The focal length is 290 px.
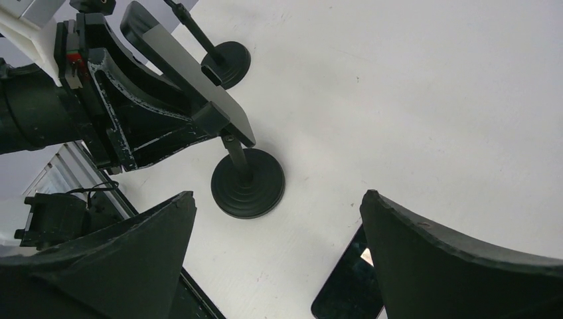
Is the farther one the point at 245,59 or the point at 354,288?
the point at 245,59

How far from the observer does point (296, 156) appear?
45.7cm

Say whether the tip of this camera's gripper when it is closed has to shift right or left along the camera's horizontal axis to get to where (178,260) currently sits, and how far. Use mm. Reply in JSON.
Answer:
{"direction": "left", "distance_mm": 40}

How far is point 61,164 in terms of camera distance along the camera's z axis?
0.646 metres

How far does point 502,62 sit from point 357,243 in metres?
0.321

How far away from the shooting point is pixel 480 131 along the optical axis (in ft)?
1.222

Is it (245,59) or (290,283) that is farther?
(245,59)

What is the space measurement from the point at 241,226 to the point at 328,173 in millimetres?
156

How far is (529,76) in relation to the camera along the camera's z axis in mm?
376

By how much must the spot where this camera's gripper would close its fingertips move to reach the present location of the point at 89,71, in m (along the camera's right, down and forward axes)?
(-0.120, -0.075, 0.030)

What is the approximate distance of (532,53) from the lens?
1.262 ft

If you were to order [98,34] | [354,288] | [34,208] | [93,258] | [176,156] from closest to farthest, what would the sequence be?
[93,258]
[98,34]
[354,288]
[34,208]
[176,156]

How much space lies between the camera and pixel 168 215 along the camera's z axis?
10.7 centimetres

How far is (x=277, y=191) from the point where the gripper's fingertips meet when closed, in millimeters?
280

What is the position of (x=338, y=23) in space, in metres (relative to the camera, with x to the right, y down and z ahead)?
(0.104, -0.255, 0.527)

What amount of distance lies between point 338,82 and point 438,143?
0.608 feet

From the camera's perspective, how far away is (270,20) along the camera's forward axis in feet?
1.950

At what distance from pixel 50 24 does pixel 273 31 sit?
0.452 metres

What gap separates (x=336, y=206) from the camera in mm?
405

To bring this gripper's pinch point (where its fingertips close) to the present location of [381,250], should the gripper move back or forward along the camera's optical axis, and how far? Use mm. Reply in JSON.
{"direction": "back", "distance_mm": 22}

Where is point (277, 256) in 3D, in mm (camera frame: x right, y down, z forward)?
(-6, 135, 408)

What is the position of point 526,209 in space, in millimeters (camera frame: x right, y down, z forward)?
(280, 54, 325)

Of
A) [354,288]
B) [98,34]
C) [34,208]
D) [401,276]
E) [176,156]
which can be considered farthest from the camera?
[176,156]

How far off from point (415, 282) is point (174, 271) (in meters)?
0.088

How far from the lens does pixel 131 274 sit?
0.073 metres

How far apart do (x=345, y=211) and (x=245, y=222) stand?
0.154m

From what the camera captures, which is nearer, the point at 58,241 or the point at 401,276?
the point at 401,276
